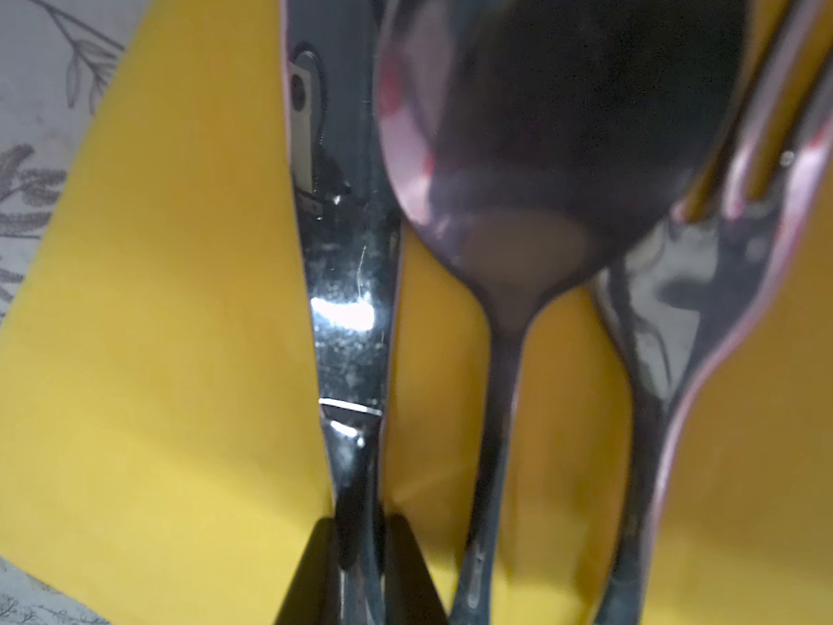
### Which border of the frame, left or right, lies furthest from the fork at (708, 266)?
left

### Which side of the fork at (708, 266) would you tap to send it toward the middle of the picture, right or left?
right

